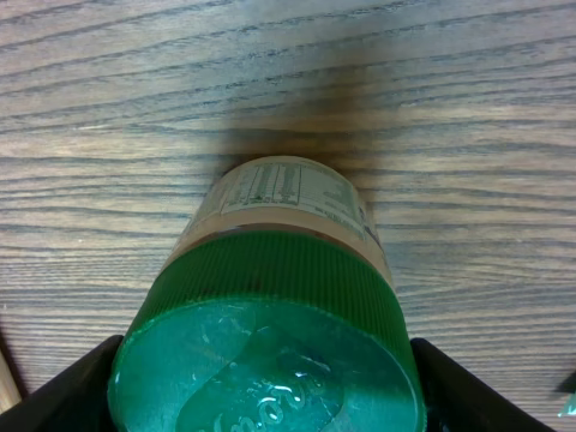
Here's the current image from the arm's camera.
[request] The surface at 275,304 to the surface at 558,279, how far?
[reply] 138 millimeters
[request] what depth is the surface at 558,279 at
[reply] 155 millimeters
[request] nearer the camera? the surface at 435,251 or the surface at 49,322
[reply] the surface at 435,251
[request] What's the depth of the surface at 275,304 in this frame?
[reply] 69 millimeters
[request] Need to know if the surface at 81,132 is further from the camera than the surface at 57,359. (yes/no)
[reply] no
